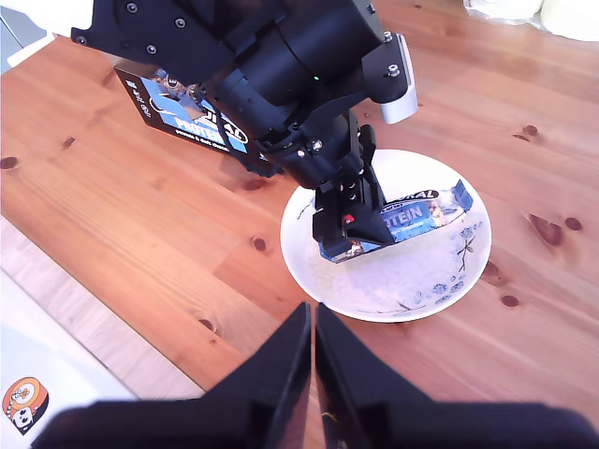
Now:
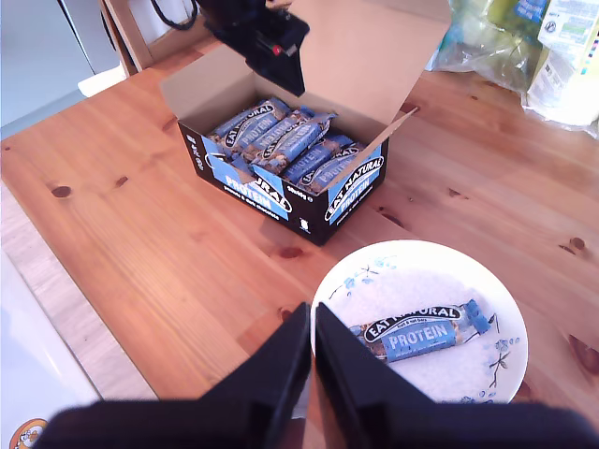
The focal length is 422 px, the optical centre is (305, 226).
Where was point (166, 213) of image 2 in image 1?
[120, 167]
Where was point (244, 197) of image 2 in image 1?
[198, 138]
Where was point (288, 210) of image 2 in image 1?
[244, 141]
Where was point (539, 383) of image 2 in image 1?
[505, 262]
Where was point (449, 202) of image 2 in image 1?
hidden
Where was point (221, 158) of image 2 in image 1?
[166, 97]
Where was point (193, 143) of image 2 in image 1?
[134, 88]
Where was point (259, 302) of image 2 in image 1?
[230, 235]
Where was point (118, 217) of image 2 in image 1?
[71, 178]
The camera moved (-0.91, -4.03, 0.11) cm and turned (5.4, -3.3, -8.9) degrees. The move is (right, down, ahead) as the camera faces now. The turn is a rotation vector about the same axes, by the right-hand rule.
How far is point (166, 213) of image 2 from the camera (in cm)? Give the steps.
Match in image 1: (120, 167)
Lens distortion: small
Corrected for the turn = (120, 167) rotated by (-5.4, 3.3, 8.9) degrees = (158, 183)
Shift in y = 183 - 213 = -30 px
Pixels from centre = 183 - 226 = -43 px
Depth = (focal length × move down - pixels from centre × move ahead) / shift = (422 × (-4.03) - (-43) × 0.11) / (-30) = (-1700.66 - (-4.73)) / (-30) = -1695.93 / (-30) = 56.5 cm
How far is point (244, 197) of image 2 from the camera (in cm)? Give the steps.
Match in image 1: (198, 138)
Lens distortion: small
Corrected for the turn = (198, 138) rotated by (-5.4, 3.3, 8.9) degrees = (236, 166)
Shift in y = 166 - 197 = -31 px
Pixels from centre = 166 - 226 = -60 px
Depth = (focal length × move down - pixels from centre × move ahead) / shift = (422 × (-4.03) - (-60) × 0.11) / (-31) = (-1700.66 - (-6.6)) / (-31) = -1694.06 / (-31) = 54.6 cm
